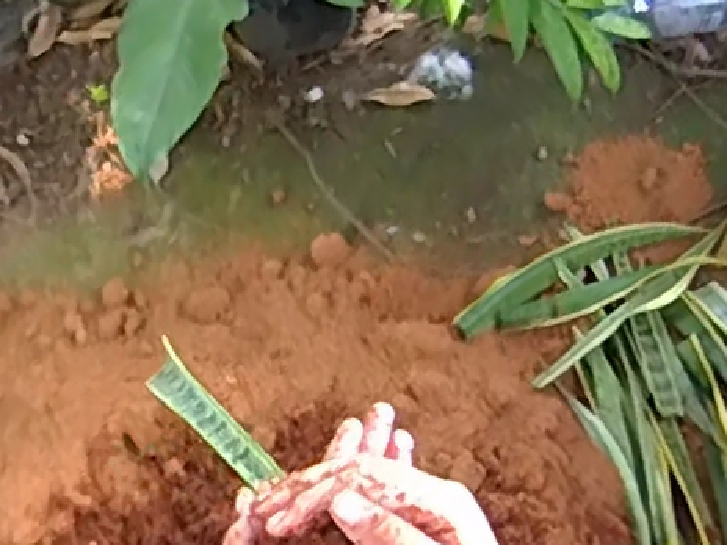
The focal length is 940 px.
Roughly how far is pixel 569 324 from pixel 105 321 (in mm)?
474

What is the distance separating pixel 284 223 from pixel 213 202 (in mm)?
91

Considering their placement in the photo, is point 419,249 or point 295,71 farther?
point 295,71

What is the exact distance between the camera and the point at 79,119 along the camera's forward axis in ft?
3.63

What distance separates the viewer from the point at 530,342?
944 mm

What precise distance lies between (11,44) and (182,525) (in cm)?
64.1

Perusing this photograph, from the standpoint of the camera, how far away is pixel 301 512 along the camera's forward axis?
1.332 ft

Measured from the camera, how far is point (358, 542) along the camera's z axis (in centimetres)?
39.0

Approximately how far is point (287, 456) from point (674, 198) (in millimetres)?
524

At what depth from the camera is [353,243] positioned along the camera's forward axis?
1.02 meters

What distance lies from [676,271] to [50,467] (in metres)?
0.64

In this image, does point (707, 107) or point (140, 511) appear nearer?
point (140, 511)

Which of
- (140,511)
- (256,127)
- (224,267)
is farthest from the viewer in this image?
(256,127)

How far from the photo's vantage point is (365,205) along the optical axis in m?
1.04

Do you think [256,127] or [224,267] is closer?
[224,267]

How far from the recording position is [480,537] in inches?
16.27

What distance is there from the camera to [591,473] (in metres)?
0.85

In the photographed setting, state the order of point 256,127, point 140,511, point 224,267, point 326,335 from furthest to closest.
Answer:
point 256,127, point 224,267, point 326,335, point 140,511

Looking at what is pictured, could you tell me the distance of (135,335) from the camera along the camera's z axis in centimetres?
96.8

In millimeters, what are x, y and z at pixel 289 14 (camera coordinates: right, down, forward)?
(-84, -292, 1070)

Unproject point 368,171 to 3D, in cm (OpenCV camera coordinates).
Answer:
(0.6, -11.4, 106.7)

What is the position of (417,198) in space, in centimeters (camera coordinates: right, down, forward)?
(6.0, -8.2, 104.2)

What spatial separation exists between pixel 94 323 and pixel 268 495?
60.2 cm
